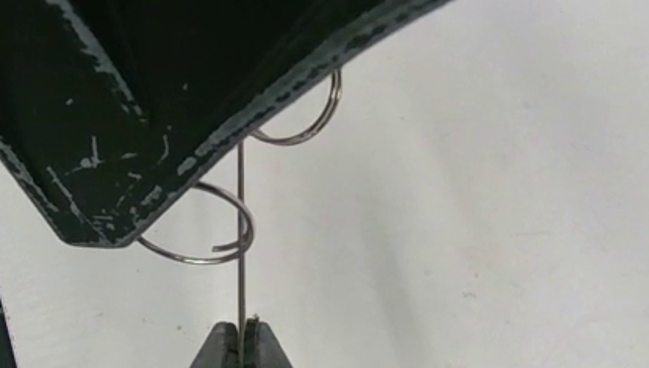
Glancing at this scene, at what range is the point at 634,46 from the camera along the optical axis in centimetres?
44.0

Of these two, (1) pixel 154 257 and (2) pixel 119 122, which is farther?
(1) pixel 154 257

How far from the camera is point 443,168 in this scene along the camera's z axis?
15.08 inches

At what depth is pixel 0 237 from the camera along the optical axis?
31.9 centimetres

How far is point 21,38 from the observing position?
74mm

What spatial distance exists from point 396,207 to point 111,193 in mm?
282

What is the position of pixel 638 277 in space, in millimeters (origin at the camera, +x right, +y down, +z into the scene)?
(169, 52, 383)

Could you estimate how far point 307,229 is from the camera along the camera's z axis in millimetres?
353

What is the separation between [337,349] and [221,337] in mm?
217

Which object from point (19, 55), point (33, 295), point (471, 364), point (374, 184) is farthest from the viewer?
point (374, 184)

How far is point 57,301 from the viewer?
1.027ft

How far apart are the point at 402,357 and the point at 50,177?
0.890 feet

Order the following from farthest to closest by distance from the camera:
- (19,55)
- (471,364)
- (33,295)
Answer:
(471,364)
(33,295)
(19,55)

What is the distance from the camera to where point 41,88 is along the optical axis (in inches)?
3.15

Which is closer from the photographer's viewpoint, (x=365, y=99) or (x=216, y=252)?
(x=216, y=252)

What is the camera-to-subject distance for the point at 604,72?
428mm

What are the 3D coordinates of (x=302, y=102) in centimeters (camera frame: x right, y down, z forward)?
(-1.3, -4.4, 37.9)

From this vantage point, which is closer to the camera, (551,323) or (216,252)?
(216,252)

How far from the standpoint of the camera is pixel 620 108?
42.1cm

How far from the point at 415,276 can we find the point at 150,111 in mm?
288

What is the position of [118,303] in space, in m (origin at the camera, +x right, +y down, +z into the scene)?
(-0.102, 0.058, 0.319)

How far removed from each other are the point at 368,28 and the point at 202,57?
0.02m
